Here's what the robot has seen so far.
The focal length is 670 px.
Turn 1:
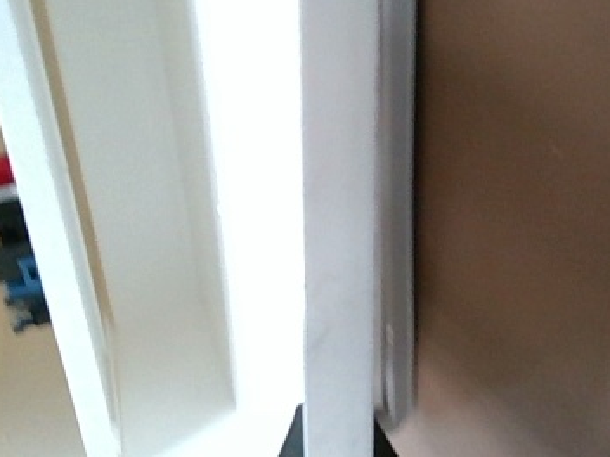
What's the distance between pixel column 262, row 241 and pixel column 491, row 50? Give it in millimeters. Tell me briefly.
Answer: About 113mm, straight-line.
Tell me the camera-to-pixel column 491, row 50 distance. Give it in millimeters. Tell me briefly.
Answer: It's roughly 232mm from the lens.
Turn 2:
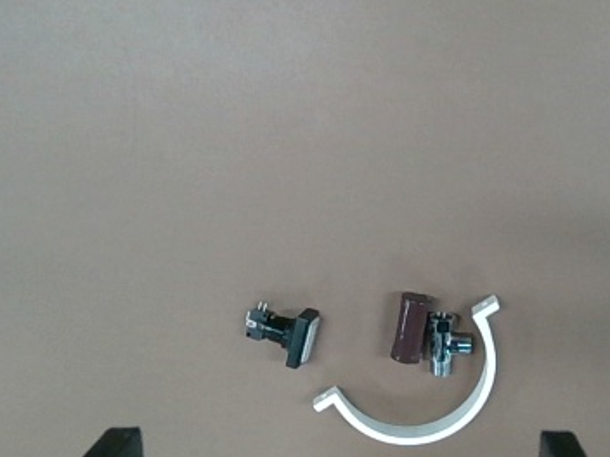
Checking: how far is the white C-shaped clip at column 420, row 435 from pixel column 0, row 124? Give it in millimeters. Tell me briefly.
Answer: Best guess: 488mm.
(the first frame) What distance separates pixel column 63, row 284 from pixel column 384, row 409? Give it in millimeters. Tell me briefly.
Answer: My estimate is 181mm.
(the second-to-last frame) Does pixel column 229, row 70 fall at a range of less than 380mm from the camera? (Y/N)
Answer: Y
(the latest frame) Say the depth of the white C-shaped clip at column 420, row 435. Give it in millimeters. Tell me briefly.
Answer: About 636mm.
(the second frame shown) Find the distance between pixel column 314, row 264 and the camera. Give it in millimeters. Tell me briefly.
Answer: It's roughly 635mm from the lens.
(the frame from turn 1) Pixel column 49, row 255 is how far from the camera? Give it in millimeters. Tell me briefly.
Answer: Roughly 258mm from the viewpoint.
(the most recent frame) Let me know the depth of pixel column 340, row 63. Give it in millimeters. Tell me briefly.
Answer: It's about 599mm away.
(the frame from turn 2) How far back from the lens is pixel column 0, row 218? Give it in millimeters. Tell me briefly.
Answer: The camera is 667mm from pixel column 0, row 218.
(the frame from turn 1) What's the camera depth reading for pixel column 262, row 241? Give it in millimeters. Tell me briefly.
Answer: About 268mm from the camera.
